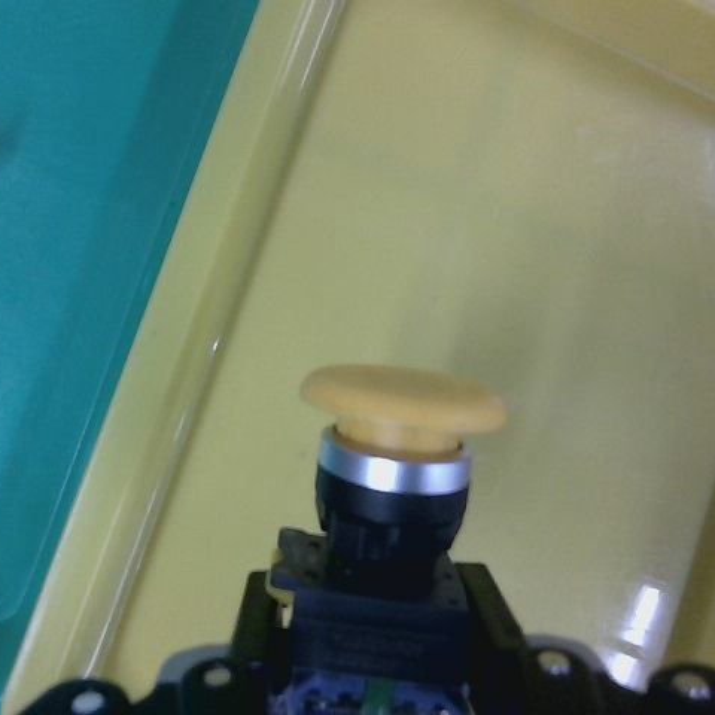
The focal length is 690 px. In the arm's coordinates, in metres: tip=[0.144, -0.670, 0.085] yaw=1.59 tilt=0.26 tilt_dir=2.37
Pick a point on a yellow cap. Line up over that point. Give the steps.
Yellow cap: at (401, 398)
Going straight down, the gripper lands at: (365, 606)
Gap right in the image ≈ 0.000 m
Gap up in the image ≈ 0.047 m
Image right, in the arm's axes = (cos(yaw), sin(yaw)) = (cos(1.59), sin(1.59)) = (-0.019, 1.000)
Image up, in the arm's axes = (-sin(yaw), cos(yaw)) = (-1.000, -0.019)
Move = gap right * image right + gap up * image up = 0.000 * (-0.019, 1.000) + 0.047 * (-1.000, -0.019) = (-0.047, -0.001) m
Target = tip + move = (0.144, -0.670) + (-0.047, -0.001) = (0.097, -0.671) m
Length of the move = sqrt((-0.047)^2 + (-0.001)^2) = 0.047 m
Already lined up (within 0.02 m)? 0.047 >= 0.02, so no
